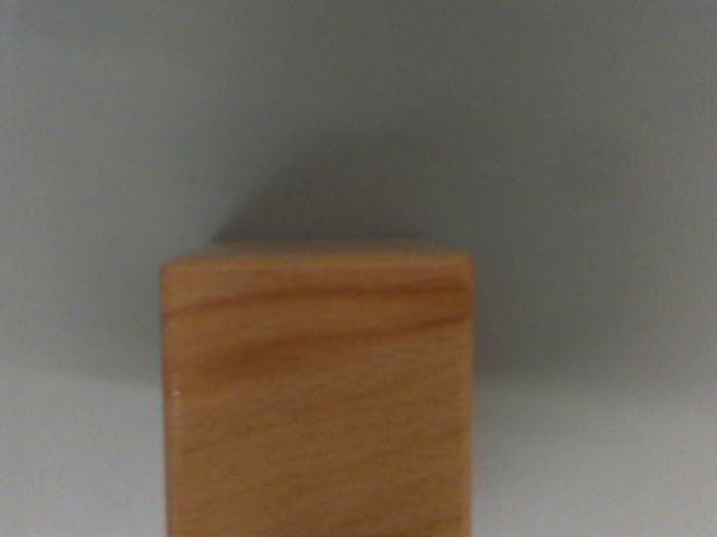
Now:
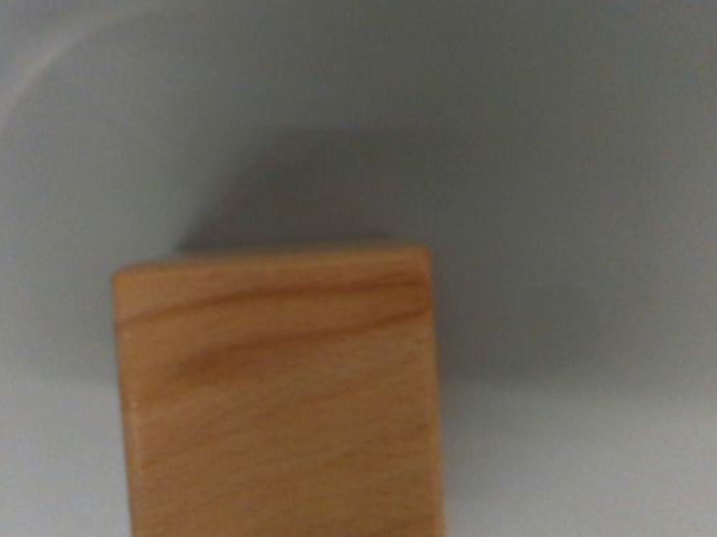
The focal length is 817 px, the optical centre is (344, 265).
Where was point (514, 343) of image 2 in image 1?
[544, 186]
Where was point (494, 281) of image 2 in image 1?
[524, 122]
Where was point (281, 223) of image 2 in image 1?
[309, 61]
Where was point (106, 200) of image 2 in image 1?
[133, 36]
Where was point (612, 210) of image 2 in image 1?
[644, 49]
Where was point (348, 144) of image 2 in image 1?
out of view
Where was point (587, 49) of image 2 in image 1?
out of view
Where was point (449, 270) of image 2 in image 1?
[478, 111]
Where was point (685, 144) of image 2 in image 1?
out of view
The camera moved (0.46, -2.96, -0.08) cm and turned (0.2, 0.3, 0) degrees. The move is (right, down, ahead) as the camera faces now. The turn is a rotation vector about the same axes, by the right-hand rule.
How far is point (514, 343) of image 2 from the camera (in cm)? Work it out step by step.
Match in image 1: (544, 186)
Lens distortion: small
Corrected for the turn = (544, 186) rotated by (-0.2, -0.3, 0) degrees = (539, 189)
Parallax in y = 189 - 343 = -154 px
Pixels from centre = 189 - 265 = -76 px
Depth = (focal length * move down - pixels from centre * move ahead) / parallax = (817 * (-2.96) - (-76) * (-0.08)) / (-154) = (-2418.32 - 6.08) / (-154) = -2424.4 / (-154) = 15.7 cm
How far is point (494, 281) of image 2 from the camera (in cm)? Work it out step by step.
Match in image 1: (524, 122)
Lens distortion: small
Corrected for the turn = (524, 122) rotated by (-0.2, -0.3, 0) degrees = (519, 125)
Parallax in y = 125 - 281 = -156 px
Pixels from centre = 125 - 265 = -140 px
Depth = (focal length * move down - pixels from centre * move ahead) / parallax = (817 * (-2.96) - (-140) * (-0.08)) / (-156) = (-2418.32 - 11.2) / (-156) = -2429.52 / (-156) = 15.6 cm
